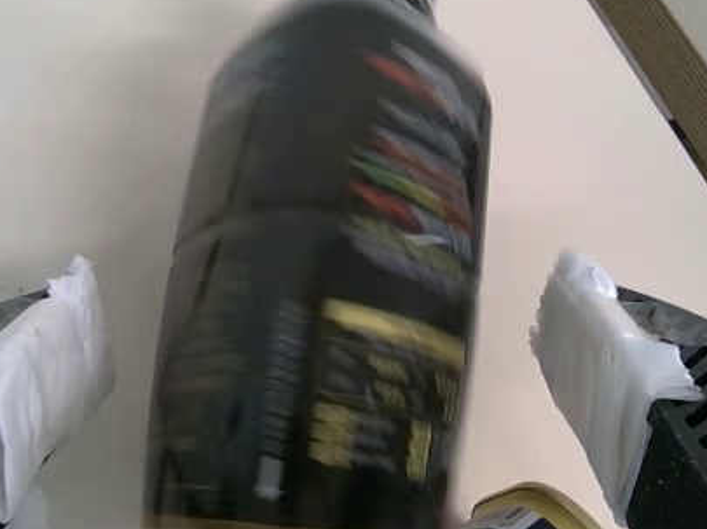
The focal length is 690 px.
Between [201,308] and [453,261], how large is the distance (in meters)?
0.044

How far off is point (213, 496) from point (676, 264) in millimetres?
227

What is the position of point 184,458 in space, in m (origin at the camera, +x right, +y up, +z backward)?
(-0.026, -0.030, -0.105)

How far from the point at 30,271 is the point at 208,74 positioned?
0.091m

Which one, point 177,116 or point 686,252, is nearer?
point 177,116

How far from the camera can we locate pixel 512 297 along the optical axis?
233mm

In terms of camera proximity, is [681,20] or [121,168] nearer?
[121,168]

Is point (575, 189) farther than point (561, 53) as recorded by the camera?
No

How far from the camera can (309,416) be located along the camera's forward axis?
0.334ft

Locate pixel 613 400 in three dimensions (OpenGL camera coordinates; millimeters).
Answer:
(34, -18, -88)

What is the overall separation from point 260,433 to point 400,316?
1.15 inches

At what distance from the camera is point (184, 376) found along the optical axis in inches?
4.37

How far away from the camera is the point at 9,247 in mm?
183

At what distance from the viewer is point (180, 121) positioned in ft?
0.724

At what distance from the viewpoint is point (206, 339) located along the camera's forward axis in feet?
0.363

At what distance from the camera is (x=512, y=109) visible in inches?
10.97

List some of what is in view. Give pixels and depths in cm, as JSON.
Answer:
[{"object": "dark coffee bottle", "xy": [320, 274], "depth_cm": 11.0}]

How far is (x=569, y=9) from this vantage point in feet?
1.072
